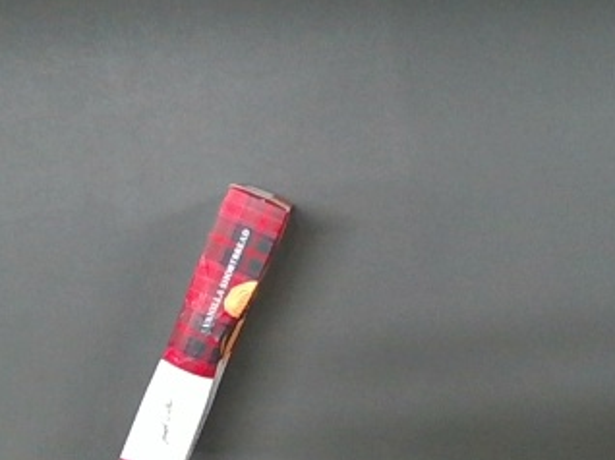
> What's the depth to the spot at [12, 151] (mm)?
~542mm
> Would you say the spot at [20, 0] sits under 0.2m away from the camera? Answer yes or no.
no
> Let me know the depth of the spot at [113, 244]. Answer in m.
~0.548m
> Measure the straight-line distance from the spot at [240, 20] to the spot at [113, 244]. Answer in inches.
~7.3in
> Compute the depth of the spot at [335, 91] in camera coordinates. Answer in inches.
~21.5in
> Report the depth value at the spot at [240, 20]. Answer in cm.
~54.1cm
